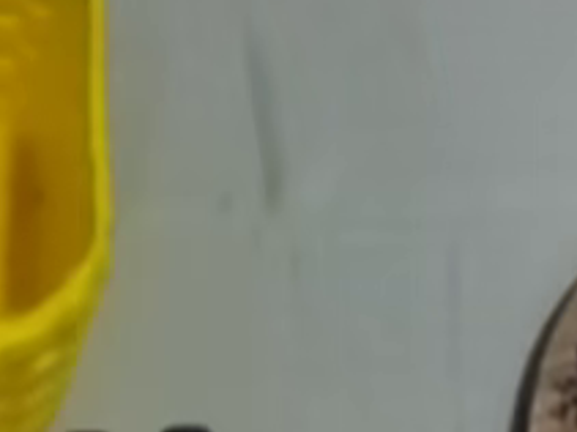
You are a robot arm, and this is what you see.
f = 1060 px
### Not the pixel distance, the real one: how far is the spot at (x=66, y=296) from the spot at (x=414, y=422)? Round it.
Somewhere around 18 cm.

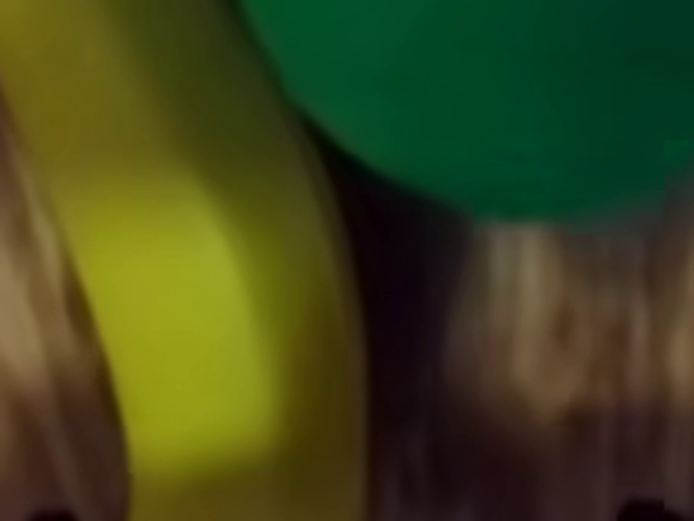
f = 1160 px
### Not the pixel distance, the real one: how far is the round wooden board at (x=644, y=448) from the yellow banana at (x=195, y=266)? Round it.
Somewhere around 8 cm.

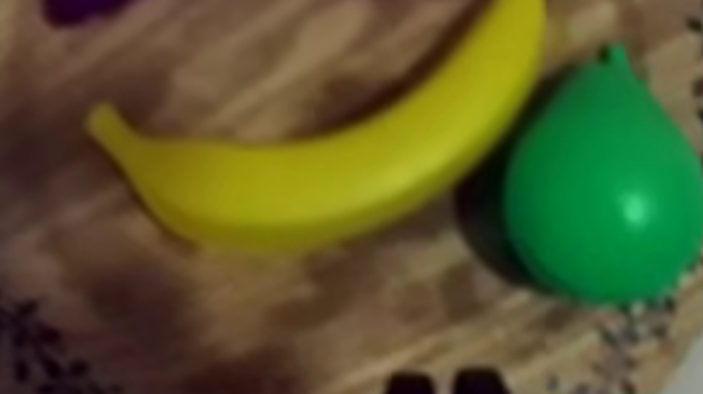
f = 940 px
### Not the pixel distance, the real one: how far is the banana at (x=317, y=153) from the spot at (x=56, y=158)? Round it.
Somewhere around 9 cm.

